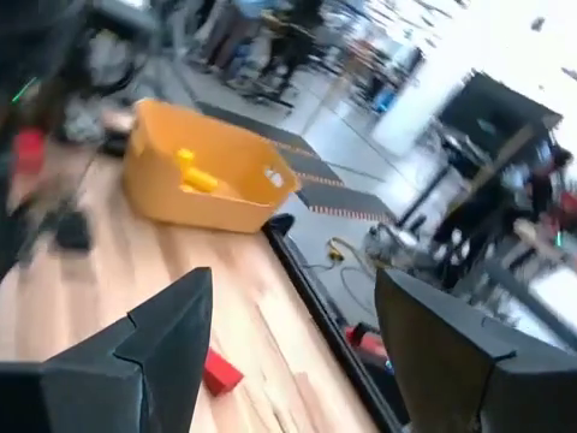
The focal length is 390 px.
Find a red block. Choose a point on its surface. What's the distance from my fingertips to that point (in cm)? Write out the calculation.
Where the fingertips would meet: pixel (292, 285), depth ≈ 10.9 cm
Red block: pixel (221, 377), depth ≈ 41.6 cm
Forward = object depth − fingertip depth = 41.6 − 10.9 = 30.7 cm
Right of the fingertips ≈ -4.5 cm
Down from the fingertips ≈ 15.0 cm
Distance = √(forward² + right² + down²) = √(30.7² + (-4.5)² + 15.0²) = 34.5 cm
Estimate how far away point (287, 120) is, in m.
5.26
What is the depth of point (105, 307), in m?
0.44
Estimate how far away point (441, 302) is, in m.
0.08
